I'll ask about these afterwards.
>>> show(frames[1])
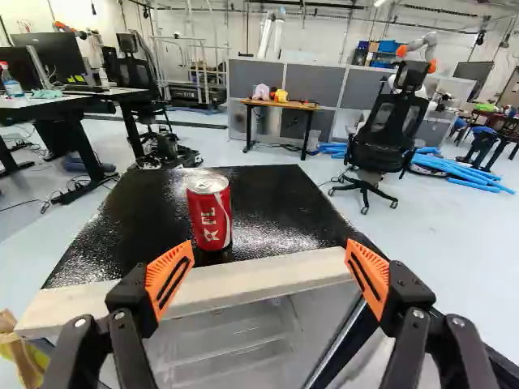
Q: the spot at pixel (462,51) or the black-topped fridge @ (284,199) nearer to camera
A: black-topped fridge @ (284,199)
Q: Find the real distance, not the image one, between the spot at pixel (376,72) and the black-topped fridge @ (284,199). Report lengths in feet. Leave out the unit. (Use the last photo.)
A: 10.4
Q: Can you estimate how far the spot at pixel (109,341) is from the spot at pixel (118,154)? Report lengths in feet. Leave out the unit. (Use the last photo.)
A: 10.3
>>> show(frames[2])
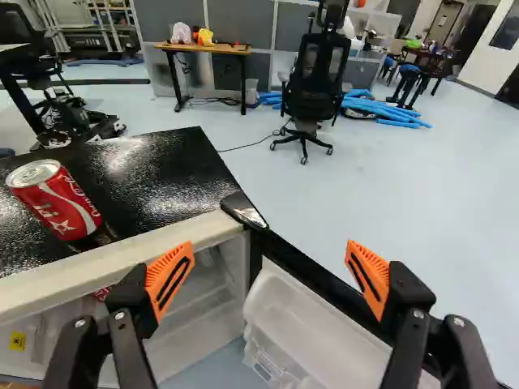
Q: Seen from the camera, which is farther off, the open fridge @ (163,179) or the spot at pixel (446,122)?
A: spot at pixel (446,122)
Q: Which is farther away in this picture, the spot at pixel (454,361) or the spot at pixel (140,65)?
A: spot at pixel (140,65)
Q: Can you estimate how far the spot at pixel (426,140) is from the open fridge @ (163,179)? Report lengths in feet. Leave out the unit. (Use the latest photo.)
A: 10.8
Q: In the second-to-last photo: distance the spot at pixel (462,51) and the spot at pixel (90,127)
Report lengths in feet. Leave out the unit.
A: 33.0
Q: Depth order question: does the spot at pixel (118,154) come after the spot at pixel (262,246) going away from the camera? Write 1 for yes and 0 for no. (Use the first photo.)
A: 1
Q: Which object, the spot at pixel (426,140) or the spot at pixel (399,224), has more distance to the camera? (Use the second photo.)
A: spot at pixel (426,140)
